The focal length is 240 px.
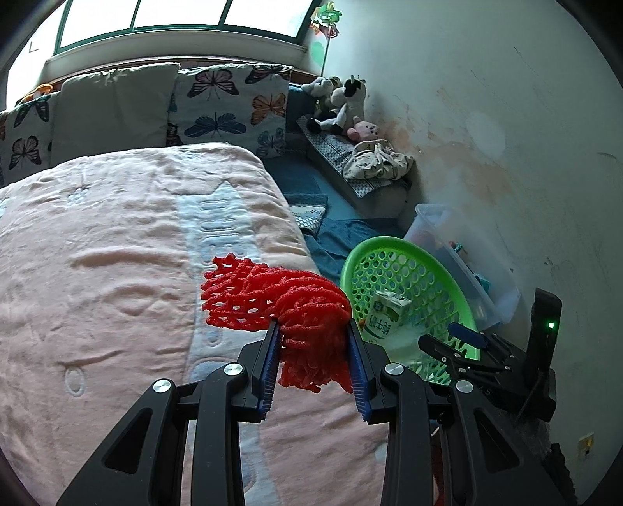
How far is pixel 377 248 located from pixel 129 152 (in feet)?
1.571

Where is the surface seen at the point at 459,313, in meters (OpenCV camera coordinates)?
(0.262, 0.087, 0.358)

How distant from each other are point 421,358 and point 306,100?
1290 millimetres

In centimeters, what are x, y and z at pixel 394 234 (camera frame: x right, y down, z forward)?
(35.9, -12.8, 97.7)

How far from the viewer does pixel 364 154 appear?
35.93 inches

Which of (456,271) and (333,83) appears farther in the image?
(333,83)

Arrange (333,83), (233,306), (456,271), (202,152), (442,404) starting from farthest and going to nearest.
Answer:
1. (333,83)
2. (456,271)
3. (202,152)
4. (233,306)
5. (442,404)

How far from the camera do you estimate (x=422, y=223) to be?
64.7cm

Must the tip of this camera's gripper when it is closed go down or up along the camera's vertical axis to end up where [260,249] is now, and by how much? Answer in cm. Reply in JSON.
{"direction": "up", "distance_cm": 5.3}

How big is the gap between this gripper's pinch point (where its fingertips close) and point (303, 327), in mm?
30

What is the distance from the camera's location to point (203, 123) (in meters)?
0.800

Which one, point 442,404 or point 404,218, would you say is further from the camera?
point 404,218

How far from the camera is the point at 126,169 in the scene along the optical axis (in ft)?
0.944

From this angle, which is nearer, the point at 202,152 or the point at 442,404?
the point at 442,404

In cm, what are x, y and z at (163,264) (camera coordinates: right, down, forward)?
(-15.7, 0.0, 22.1)

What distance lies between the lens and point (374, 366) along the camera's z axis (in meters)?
0.081

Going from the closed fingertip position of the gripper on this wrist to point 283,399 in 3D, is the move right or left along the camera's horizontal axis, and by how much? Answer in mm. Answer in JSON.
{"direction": "left", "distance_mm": 23}

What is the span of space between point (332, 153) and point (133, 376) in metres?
1.108

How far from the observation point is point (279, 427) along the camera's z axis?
0.164 meters

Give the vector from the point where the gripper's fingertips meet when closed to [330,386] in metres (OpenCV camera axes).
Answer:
(0.019, 0.078, 0.071)

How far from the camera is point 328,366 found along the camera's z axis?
0.105 metres

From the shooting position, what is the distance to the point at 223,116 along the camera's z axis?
0.827m

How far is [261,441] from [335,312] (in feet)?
0.458

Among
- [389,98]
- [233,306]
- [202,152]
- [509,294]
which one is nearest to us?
[233,306]

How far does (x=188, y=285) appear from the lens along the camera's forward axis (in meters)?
0.220

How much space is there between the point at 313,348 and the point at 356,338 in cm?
2.0

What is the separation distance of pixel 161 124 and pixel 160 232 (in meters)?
0.831
